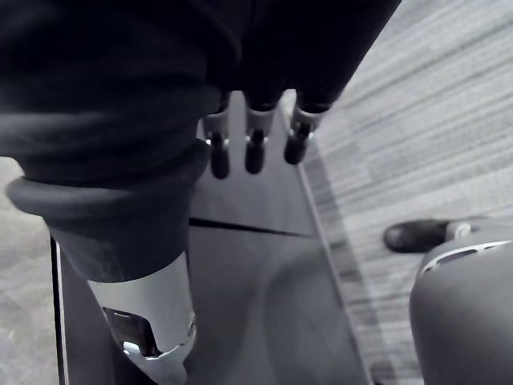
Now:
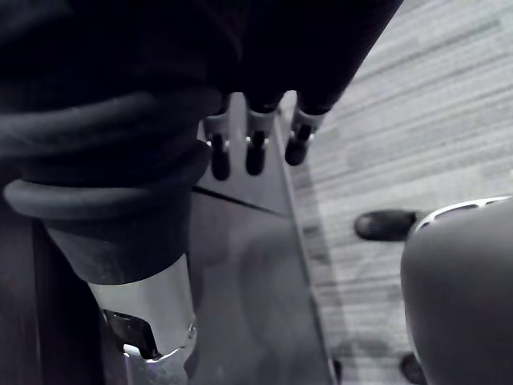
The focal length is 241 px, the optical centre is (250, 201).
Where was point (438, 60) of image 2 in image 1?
[454, 65]
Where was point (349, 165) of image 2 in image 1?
[371, 177]
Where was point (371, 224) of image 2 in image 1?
[401, 236]
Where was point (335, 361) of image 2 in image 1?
[376, 383]
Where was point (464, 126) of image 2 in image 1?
[490, 128]
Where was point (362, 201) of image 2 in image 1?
[389, 213]
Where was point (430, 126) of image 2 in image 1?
[454, 131]
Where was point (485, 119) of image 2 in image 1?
[511, 119]
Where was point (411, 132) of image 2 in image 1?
[434, 139]
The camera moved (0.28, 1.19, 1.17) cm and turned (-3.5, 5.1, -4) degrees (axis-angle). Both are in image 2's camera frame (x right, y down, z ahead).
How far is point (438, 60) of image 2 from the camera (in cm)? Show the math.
Same point in image 1: (454, 65)
Lens distortion: small
Corrected for the turn = (454, 65) rotated by (3.5, -5.1, 4) degrees = (435, 69)
Shift in y = 69 - 60 = 9 px, too small to triangulate
Depth by eye ≈ 50.0 cm
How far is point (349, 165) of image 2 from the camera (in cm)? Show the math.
Same point in image 1: (371, 177)
Lens distortion: small
Corrected for the turn = (371, 177) rotated by (3.5, -5.1, 4) degrees = (348, 171)
Shift in y = 171 - 165 = 6 px, too small to triangulate
Depth by eye ≈ 56.9 cm
